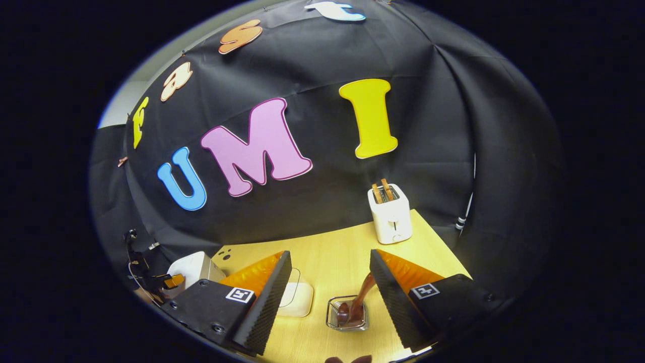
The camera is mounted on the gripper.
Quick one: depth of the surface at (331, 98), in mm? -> Somewhere near 419 millimetres.
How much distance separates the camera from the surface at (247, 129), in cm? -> Maybe 46 centimetres.
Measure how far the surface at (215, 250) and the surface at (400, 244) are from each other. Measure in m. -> My estimate is 1.04 metres.
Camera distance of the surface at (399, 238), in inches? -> It's about 18 inches away.
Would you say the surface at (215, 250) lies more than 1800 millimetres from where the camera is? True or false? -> false
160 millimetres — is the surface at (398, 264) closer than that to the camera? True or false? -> true
